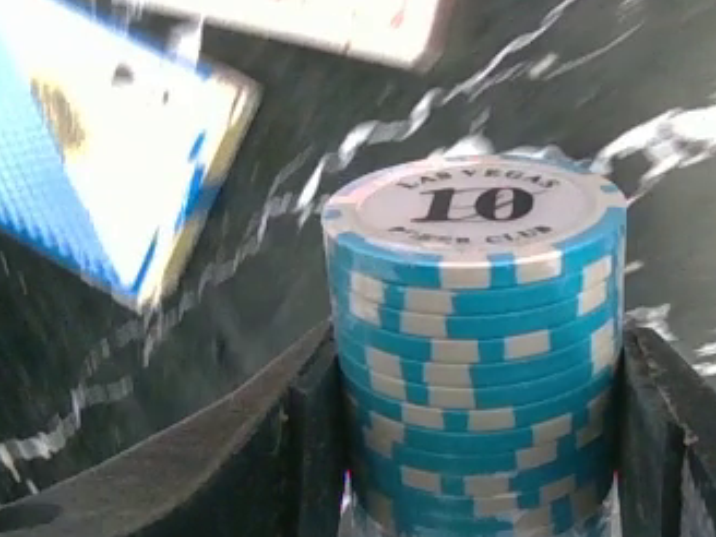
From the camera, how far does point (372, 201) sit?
12.9 centimetres

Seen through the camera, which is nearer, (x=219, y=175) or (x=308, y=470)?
(x=308, y=470)

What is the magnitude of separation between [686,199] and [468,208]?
147mm

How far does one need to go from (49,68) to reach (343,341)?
187 mm

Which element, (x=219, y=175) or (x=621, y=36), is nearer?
(x=621, y=36)

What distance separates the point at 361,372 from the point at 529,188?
0.034 metres

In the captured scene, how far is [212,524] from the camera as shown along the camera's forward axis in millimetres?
86

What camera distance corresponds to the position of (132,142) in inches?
10.81

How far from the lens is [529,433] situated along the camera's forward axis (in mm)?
119

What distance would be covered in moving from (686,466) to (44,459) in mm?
272

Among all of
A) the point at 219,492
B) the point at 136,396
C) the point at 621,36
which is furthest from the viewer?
the point at 136,396

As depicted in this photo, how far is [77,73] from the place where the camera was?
27.8 cm

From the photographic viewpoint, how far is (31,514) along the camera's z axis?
8.3 centimetres

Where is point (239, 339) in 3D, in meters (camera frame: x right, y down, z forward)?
(-0.034, 0.021, 0.297)

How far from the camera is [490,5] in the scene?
26.1 cm

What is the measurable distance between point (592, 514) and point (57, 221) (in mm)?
199

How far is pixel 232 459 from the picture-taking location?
0.094 metres

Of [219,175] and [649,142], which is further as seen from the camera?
[219,175]

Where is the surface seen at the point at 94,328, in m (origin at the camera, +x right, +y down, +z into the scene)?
(-0.079, 0.018, 0.312)

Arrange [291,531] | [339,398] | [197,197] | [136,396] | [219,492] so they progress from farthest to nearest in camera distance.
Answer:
[136,396] > [197,197] > [339,398] > [291,531] > [219,492]

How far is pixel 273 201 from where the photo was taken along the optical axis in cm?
28.8

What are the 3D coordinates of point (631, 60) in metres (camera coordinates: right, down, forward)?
(0.075, -0.057, 0.250)

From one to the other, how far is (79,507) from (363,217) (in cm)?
5.5
